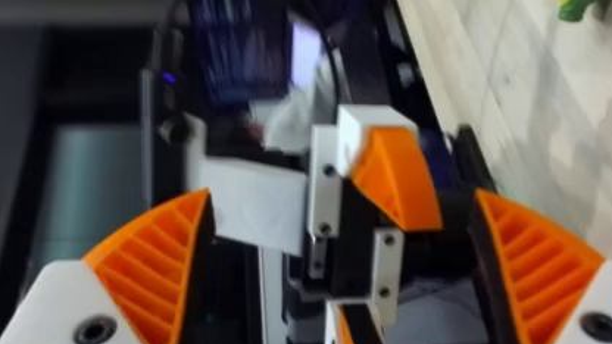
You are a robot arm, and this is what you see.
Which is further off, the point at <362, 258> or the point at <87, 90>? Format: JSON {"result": "point at <87, 90>"}
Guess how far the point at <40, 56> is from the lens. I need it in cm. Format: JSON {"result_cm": 300.1}
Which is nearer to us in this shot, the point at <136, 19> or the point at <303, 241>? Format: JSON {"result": "point at <303, 241>"}
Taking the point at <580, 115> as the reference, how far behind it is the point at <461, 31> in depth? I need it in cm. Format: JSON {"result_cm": 21.7}
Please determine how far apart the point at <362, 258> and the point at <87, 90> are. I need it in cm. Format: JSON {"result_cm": 309.3}
